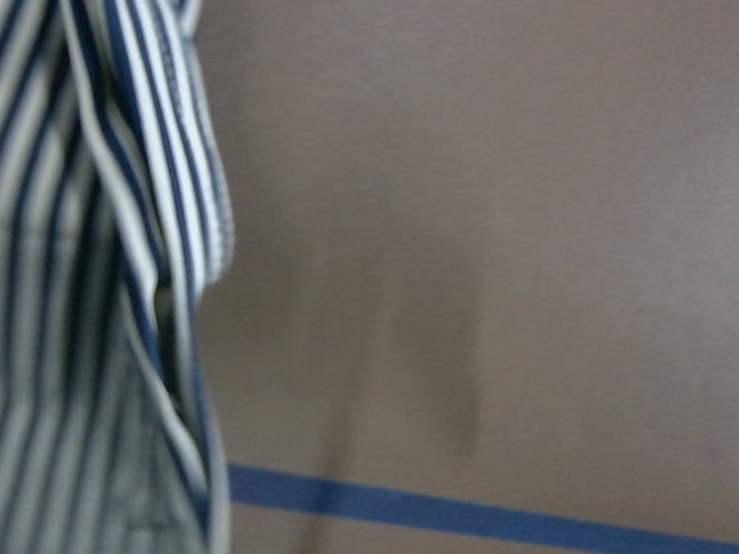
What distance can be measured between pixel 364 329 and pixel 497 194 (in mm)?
58

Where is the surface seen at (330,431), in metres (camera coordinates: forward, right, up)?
(0.171, -0.011, -0.042)

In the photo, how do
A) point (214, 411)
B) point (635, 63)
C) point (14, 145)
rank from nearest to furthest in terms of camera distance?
1. point (14, 145)
2. point (214, 411)
3. point (635, 63)

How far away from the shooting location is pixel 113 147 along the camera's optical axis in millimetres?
140

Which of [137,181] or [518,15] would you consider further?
[518,15]

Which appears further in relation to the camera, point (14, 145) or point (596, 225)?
point (596, 225)

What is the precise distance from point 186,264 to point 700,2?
0.639 ft

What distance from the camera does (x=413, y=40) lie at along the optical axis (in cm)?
17.3

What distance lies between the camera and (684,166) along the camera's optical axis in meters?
0.21

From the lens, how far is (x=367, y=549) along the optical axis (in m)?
0.18

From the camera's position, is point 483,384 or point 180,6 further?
point 483,384

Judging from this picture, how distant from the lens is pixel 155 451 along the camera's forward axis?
15.3 centimetres

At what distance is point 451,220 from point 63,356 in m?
0.11

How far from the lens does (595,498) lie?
208mm

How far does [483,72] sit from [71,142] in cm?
11.5

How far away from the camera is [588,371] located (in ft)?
0.67

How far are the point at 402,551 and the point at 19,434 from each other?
0.352 ft

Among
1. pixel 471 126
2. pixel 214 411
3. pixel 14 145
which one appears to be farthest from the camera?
pixel 471 126

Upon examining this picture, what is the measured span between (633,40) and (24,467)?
8.49 inches

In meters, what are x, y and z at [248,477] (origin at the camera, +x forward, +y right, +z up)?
(0.164, -0.032, -0.053)

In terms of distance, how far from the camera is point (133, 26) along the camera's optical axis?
139mm

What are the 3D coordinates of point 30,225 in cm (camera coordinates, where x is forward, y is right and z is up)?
(13.8, -7.7, 1.2)

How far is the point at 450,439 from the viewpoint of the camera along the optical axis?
18.6 cm
